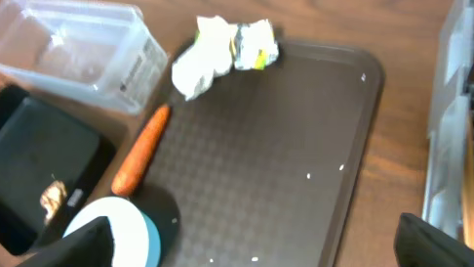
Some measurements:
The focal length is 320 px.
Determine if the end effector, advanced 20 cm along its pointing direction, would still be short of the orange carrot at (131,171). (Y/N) Y
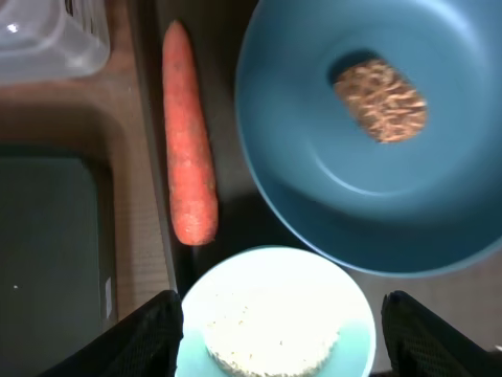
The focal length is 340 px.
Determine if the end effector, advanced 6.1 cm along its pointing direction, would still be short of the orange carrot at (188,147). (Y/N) Y
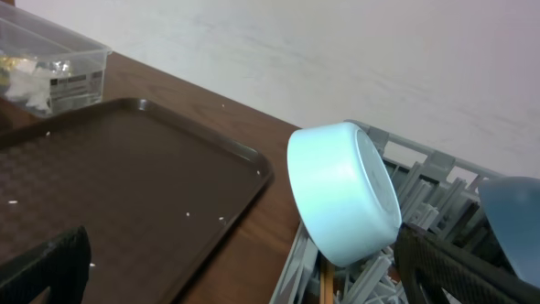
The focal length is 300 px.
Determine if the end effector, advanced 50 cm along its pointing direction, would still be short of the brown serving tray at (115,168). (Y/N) N
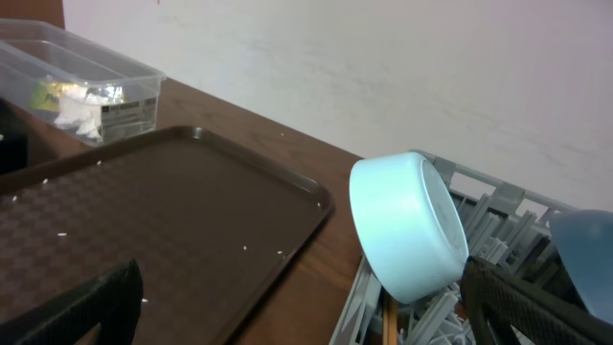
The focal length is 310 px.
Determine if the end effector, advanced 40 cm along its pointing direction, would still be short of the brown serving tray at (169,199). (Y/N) N
